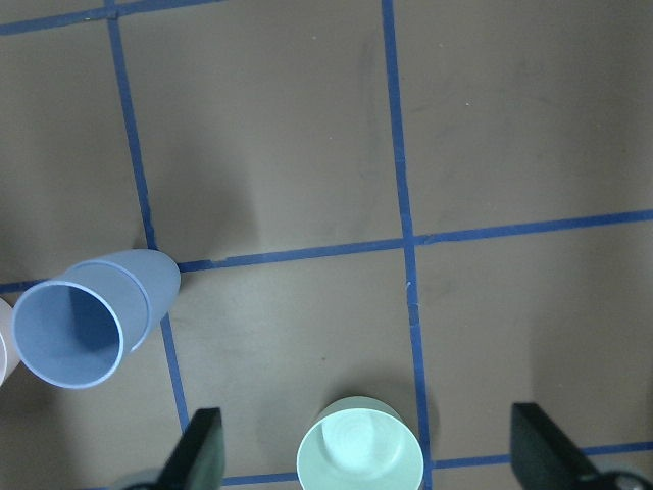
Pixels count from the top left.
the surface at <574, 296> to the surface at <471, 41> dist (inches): 10.0
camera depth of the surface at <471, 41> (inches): 16.0
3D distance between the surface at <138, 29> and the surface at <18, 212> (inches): 8.2
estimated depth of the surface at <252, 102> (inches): 16.7
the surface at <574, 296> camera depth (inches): 17.6
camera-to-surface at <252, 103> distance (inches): 16.7
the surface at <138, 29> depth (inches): 16.4
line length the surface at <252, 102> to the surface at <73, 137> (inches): 6.7
